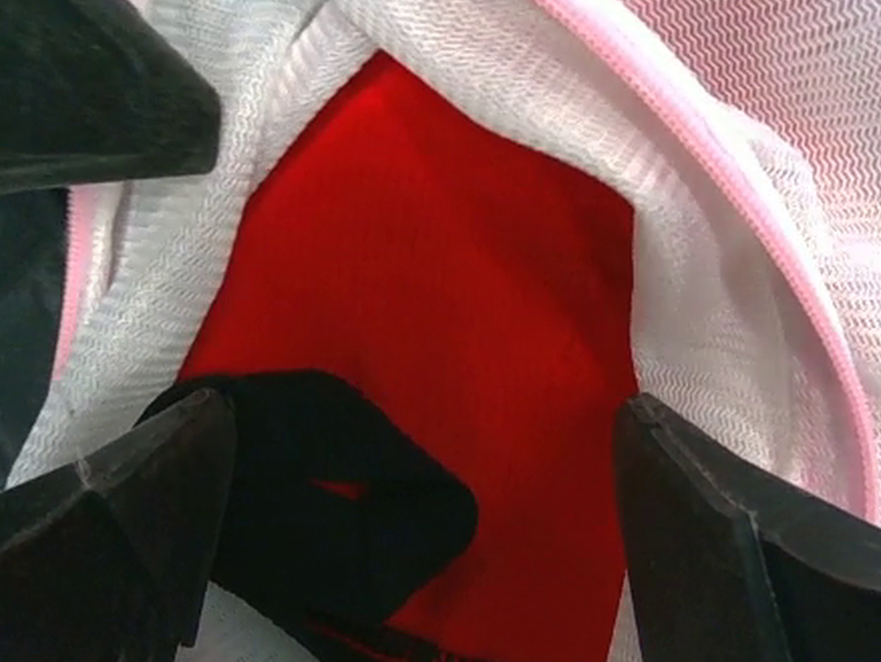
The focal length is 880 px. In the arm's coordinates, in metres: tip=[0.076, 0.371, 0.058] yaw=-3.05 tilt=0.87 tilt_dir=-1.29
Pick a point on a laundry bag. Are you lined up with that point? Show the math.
Laundry bag: pixel (684, 139)
Where the gripper would land, going straight down: (427, 406)
Gap right in the picture ≈ 0.043 m
Gap up in the picture ≈ 0.041 m
Picture right, in the arm's axes = (cos(yaw), sin(yaw)) = (cos(-3.05), sin(-3.05)) = (-0.996, -0.091)
Picture up, in the arm's axes = (-sin(yaw), cos(yaw)) = (0.091, -0.996)
Move = gap right × picture right + gap up × picture up = 0.043 × (-0.996, -0.091) + 0.041 × (0.091, -0.996) = (-0.039, -0.045) m
Target = tip + move = (0.076, 0.371) + (-0.039, -0.045) = (0.037, 0.326) m
Length of the move = √((-0.039)² + (-0.045)²) = 0.060 m
Lined up (within 0.02 m)? 0.060 ≥ 0.02, so no
